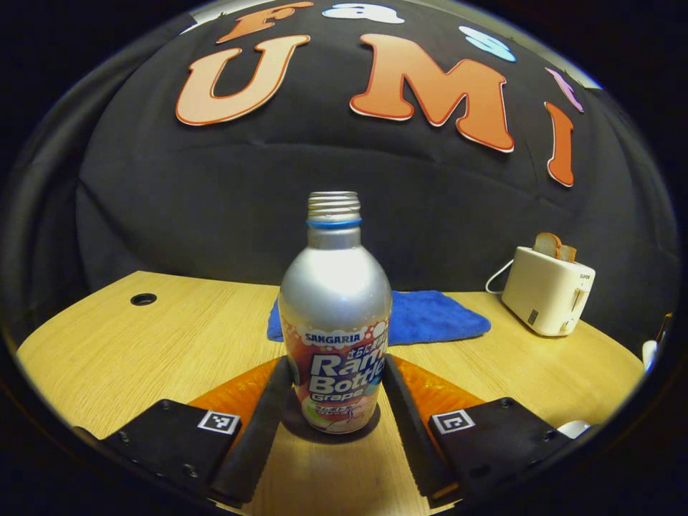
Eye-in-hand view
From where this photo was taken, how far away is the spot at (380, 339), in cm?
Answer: Close to 10.2 cm.
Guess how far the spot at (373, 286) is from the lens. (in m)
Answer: Roughly 0.096 m.
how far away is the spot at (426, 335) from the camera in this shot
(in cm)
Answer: The depth is 25.9 cm.
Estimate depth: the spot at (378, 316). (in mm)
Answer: That's 95 mm.
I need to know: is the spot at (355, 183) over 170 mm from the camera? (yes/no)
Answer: yes
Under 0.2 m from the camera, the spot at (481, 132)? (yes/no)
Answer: no
